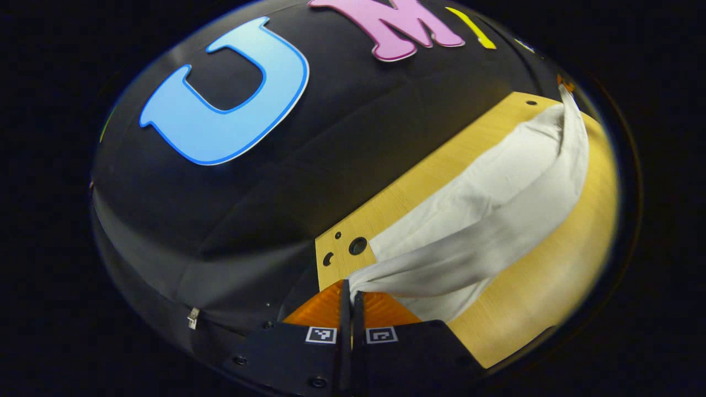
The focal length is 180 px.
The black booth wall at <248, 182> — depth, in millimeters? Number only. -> 316
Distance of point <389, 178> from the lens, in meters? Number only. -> 0.47
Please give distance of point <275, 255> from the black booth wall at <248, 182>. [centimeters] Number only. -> 28
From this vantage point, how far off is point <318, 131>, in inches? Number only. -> 12
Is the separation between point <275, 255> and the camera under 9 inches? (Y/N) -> N
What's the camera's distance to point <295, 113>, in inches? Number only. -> 10
